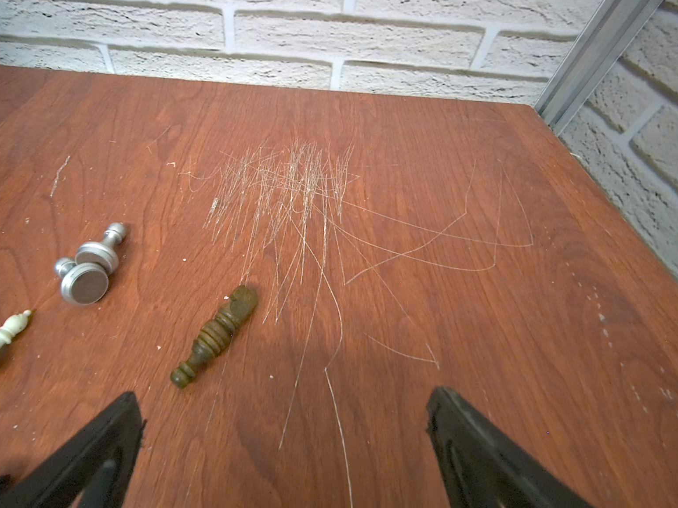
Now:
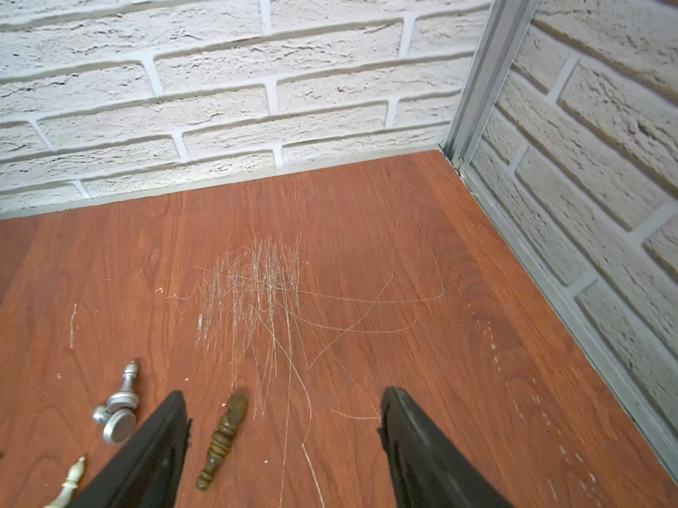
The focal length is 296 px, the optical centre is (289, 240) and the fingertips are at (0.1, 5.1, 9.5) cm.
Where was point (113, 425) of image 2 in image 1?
[75, 276]
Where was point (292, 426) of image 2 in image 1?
[314, 343]
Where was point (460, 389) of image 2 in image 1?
[554, 355]
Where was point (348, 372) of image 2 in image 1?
[398, 301]
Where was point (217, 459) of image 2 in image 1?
[207, 352]
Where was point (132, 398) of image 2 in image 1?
[110, 255]
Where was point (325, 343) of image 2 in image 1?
[371, 262]
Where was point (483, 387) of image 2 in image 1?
[587, 361]
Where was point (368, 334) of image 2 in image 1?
[429, 265]
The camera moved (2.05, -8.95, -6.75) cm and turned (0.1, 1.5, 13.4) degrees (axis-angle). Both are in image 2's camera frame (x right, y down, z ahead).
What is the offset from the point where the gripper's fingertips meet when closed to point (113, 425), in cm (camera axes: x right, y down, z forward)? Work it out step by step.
In image 1: (75, 276)
Lens distortion: small, but non-square pixels can throw off triangulation
Depth ≈ 23.7 cm
Right of the camera ≈ -14.1 cm
Down from the camera ≈ 13.9 cm
Offset = (right, down, depth) − fingertips = (-14.1, 13.9, 23.7) − (0.1, 5.1, 9.5) = (-14.2, 8.8, 14.2) cm
Would the fingertips close on that exact spot? no
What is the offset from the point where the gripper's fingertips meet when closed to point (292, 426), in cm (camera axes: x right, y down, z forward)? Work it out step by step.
In image 1: (314, 343)
Lens distortion: small, but non-square pixels can throw off triangulation
Depth ≈ 24.3 cm
Right of the camera ≈ 0.2 cm
Down from the camera ≈ 14.2 cm
Offset = (right, down, depth) − fingertips = (0.2, 14.2, 24.3) − (0.1, 5.1, 9.5) = (0.1, 9.1, 14.8) cm
Would the fingertips close on that exact spot? no
